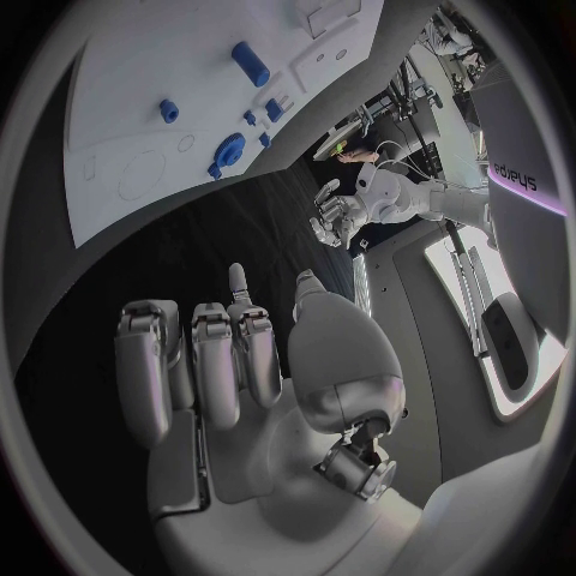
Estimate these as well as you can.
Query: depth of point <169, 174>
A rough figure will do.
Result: Somewhere near 7 in.
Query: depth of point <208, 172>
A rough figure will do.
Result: Somewhere near 10 in.
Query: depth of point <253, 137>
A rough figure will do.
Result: Somewhere near 11 in.
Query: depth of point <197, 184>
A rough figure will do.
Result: Somewhere near 10 in.
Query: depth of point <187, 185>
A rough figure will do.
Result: Somewhere near 9 in.
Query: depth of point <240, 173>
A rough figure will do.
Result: Somewhere near 15 in.
